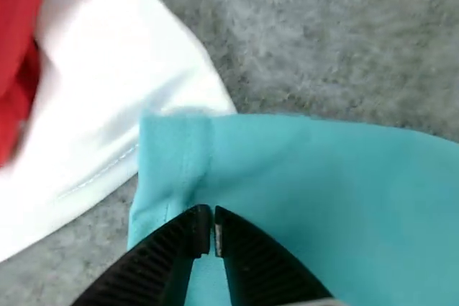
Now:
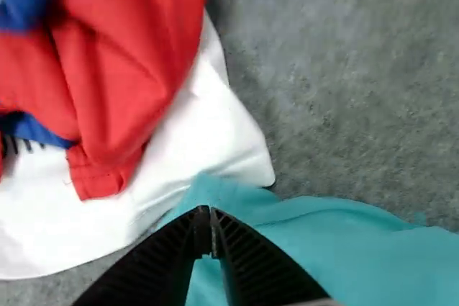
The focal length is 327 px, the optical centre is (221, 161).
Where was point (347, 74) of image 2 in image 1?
out of view
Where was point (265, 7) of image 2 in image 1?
out of view
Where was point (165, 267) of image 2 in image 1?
on the gripper
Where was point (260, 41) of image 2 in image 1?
out of view
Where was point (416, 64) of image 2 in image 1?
out of view
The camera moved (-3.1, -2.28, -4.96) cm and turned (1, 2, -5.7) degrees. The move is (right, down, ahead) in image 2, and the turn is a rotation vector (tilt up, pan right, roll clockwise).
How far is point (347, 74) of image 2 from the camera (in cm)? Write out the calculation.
Match in image 1: out of view, so can't triangulate
Depth by eye ~ 15.3 cm
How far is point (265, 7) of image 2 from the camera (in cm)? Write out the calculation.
Match in image 1: out of view, so can't triangulate
Depth by eye ~ 14.3 cm
